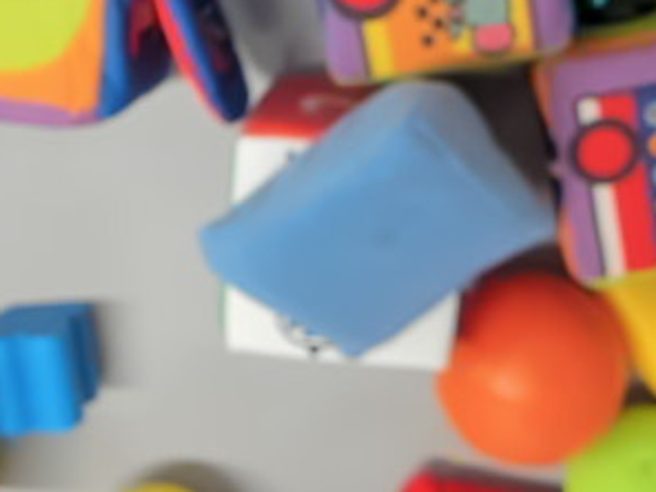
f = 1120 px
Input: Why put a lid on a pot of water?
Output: So it boils faster.
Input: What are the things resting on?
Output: They are on a plain, light grey surface.
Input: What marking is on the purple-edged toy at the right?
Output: It has a red circle with a dark outline.
Input: Tell me how far into the scene the green ball at <643, 486> sits, measured from the camera. Answer in m. Round it. Leave out the unit.
Output: 0.42
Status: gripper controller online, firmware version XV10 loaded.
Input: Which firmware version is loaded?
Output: Firmware version XV10 is loaded.
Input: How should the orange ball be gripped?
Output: Gently from both sides, so it doesn't roll.
